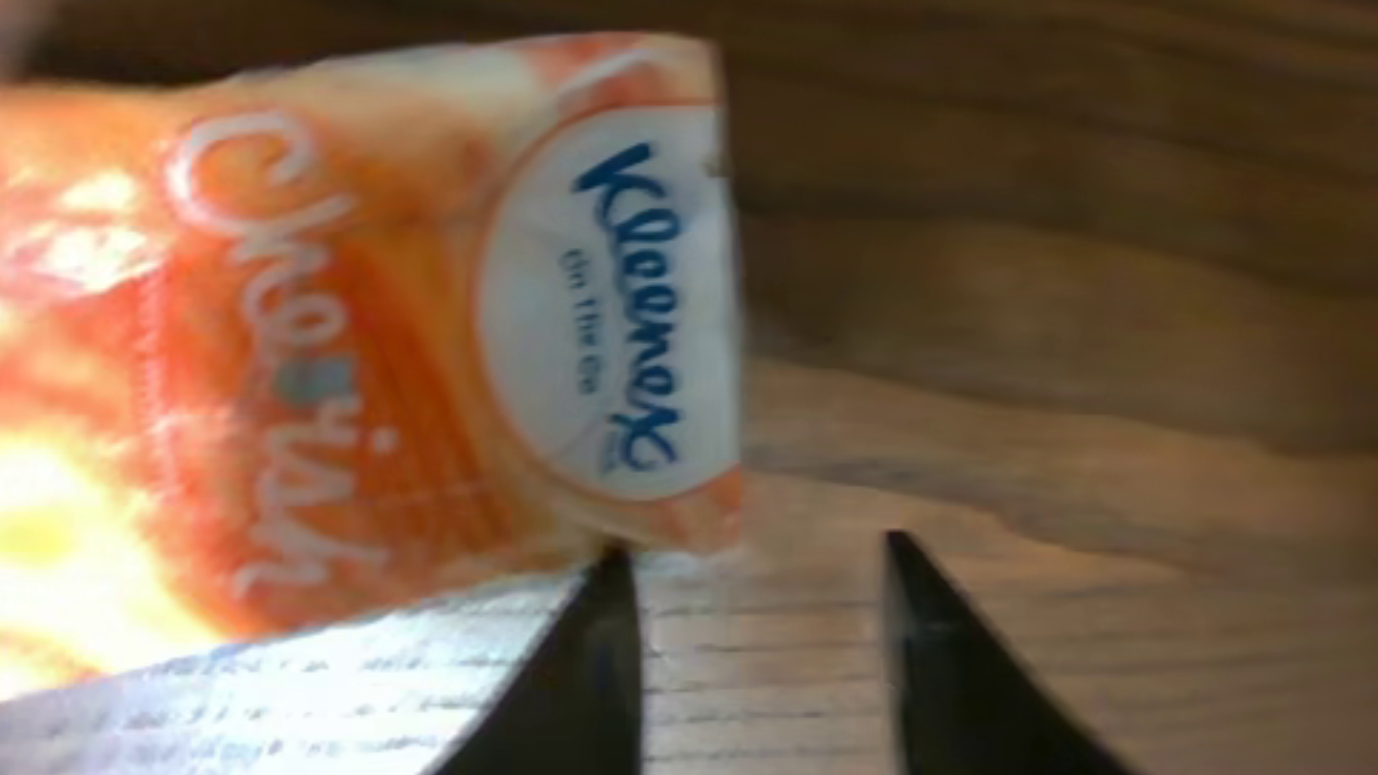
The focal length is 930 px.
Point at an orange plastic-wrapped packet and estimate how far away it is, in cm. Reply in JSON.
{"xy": [293, 336], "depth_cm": 7.6}
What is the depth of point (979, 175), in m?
0.123
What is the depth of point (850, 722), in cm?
13.3
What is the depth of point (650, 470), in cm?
8.5
